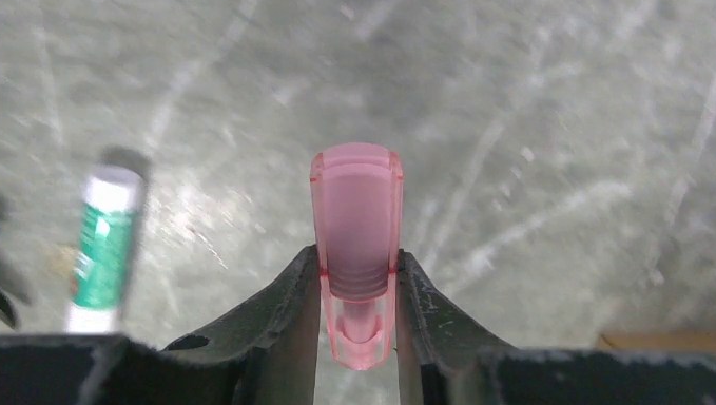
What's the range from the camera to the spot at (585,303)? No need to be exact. Around 0.27 m.
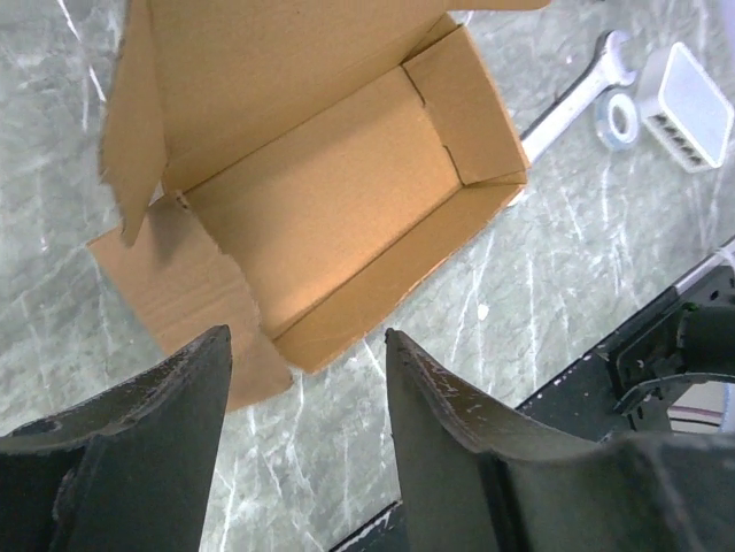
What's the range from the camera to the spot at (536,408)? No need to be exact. Around 0.36 m.
